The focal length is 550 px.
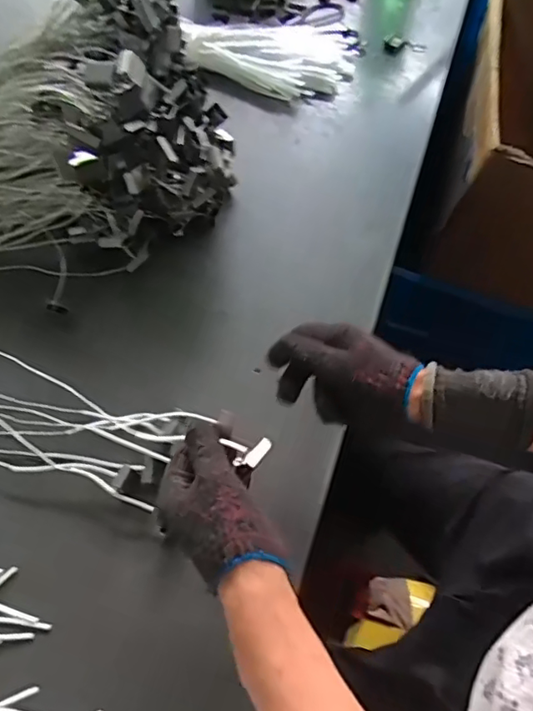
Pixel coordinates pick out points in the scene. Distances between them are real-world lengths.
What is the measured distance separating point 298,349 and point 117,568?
0.968ft

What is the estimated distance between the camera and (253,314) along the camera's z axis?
73.6 centimetres

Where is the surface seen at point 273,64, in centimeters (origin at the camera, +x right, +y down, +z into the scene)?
(1.0, -46.6, 87.7)

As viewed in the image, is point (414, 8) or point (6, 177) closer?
point (6, 177)

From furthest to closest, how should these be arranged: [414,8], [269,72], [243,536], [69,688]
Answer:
[414,8], [269,72], [69,688], [243,536]

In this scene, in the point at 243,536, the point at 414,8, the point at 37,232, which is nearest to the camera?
the point at 243,536

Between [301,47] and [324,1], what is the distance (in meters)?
0.205

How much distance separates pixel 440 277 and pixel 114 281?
642 millimetres

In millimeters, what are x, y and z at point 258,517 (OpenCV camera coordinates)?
(-6, 118, 396)

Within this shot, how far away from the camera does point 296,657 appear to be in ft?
1.173

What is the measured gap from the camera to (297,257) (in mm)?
731

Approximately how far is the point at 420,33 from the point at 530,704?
996 millimetres

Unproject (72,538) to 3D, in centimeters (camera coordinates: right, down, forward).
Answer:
(-20.3, 19.2, 56.7)

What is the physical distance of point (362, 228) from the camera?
0.738 meters

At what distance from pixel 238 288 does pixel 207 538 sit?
41.5cm

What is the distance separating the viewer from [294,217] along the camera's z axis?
0.749 m

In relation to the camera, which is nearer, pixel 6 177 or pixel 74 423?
pixel 74 423

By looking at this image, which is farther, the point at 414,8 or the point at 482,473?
the point at 414,8

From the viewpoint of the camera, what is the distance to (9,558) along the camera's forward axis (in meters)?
0.553

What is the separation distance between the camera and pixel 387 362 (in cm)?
47.6

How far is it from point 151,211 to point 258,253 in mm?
151

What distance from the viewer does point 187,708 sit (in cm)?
50.7

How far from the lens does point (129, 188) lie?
635 mm
